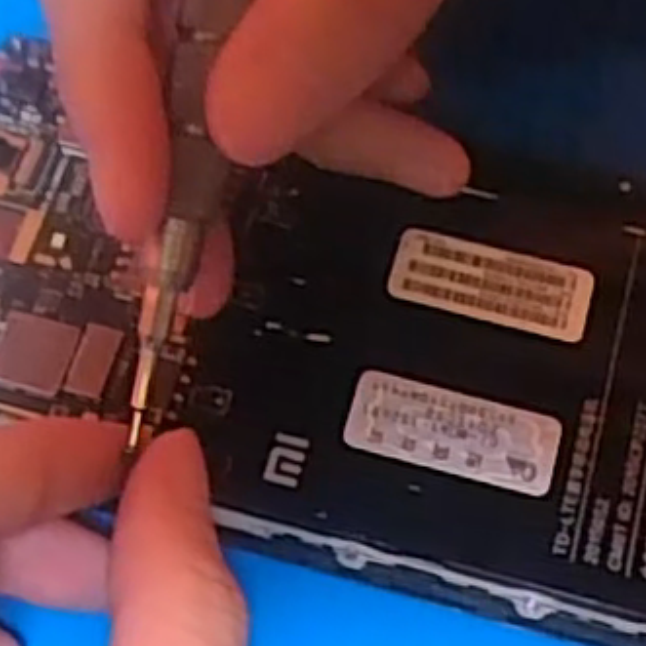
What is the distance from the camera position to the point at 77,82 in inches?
6.09

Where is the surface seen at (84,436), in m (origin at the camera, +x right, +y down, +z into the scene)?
(-0.031, 0.015, 0.165)

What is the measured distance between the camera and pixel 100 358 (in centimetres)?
18.6

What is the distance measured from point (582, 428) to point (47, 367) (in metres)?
0.079

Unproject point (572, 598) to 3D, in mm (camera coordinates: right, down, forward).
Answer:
(34, 38, 174)

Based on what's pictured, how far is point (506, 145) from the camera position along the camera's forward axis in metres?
0.208

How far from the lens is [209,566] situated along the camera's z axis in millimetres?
154

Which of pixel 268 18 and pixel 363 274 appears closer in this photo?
pixel 268 18

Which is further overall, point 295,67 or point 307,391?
point 307,391

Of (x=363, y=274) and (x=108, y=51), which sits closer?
(x=108, y=51)

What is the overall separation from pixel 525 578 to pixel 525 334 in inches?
1.50

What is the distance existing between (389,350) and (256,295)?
0.073 feet

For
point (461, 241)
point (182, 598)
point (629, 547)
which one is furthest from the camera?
point (461, 241)

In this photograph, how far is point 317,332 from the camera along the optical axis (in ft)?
0.632

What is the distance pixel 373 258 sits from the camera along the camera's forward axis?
0.198 meters

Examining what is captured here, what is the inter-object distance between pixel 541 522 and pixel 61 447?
0.068 metres

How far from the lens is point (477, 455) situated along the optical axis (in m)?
0.184

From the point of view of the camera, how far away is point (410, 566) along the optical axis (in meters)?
0.177

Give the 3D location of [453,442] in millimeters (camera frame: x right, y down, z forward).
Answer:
(19, 17, 185)

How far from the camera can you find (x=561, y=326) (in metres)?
0.193

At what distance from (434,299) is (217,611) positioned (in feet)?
0.217

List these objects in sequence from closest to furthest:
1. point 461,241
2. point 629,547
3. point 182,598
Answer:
point 182,598 < point 629,547 < point 461,241

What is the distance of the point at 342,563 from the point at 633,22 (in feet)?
0.361
